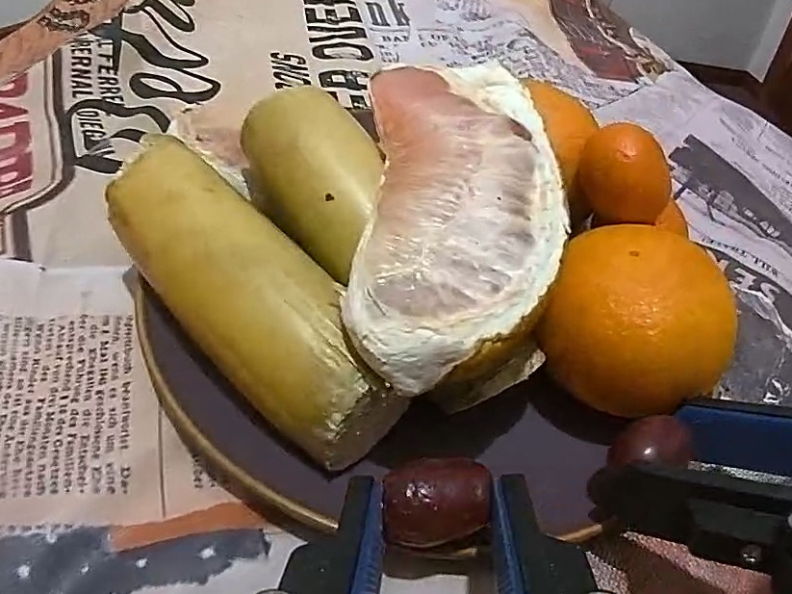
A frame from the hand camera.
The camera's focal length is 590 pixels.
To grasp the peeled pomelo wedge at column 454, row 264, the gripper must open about 5 cm.
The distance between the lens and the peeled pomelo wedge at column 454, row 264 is 13 cm.
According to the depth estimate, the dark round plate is 17 cm from the camera.
